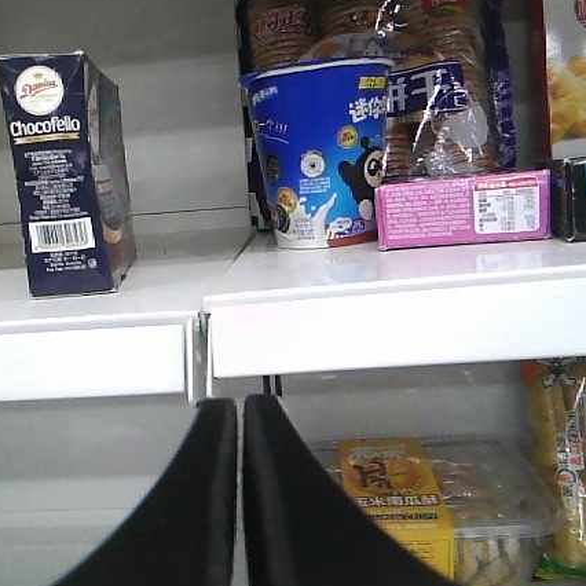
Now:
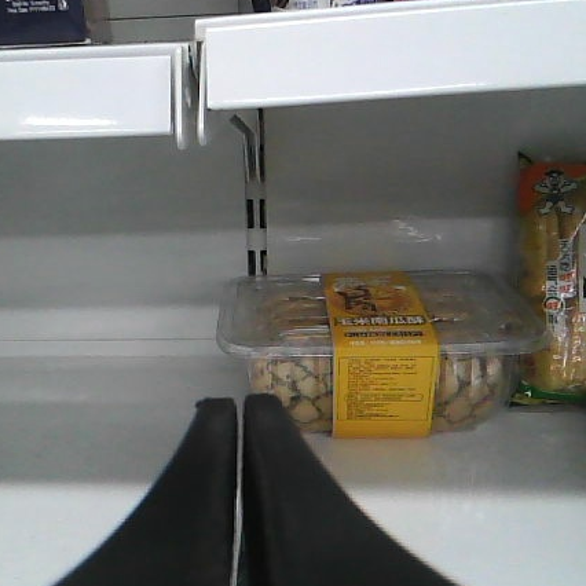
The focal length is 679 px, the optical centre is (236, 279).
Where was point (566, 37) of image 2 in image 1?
[517, 318]
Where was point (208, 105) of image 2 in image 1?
[215, 375]
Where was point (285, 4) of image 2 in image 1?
[286, 230]
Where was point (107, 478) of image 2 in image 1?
out of view
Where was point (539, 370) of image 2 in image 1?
[560, 544]
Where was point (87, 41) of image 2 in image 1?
[113, 290]
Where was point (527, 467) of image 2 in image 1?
out of view
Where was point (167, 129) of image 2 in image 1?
[179, 389]
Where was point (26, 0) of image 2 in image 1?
[62, 261]
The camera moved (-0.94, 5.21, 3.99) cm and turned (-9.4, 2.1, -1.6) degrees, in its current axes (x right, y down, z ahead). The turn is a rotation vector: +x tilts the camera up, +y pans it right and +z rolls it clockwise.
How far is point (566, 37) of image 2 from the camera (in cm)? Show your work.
Match in image 1: (517, 318)
Lens distortion: small
With the camera's turn undone = (517, 318) rotated by (9.4, -2.1, 1.6) degrees = (489, 214)
Disparity in y = 214 − 37 = 177 px
Pixels from centre = 214 − 279 = -65 px
Depth = (focal length × move down − pixels from centre × move ahead) ÷ disparity = (679 × 5.21 − (-65) × 3.99) ÷ 177 = (3537.59 − (-259.35)) ÷ 177 = 3796.94 ÷ 177 = 21.5 cm
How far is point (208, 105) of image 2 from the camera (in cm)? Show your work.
Match in image 1: (215, 375)
Lens distortion: small
With the camera's turn undone = (215, 375) rotated by (9.4, -2.1, 1.6) degrees = (189, 262)
Disparity in y = 262 − 105 = 157 px
Pixels from centre = 262 − 279 = -17 px
Depth = (focal length × move down − pixels from centre × move ahead) ÷ disparity = (679 × 5.21 − (-17) × 3.99) ÷ 157 = (3537.59 − (-67.83)) ÷ 157 = 3605.42 ÷ 157 = 23.0 cm
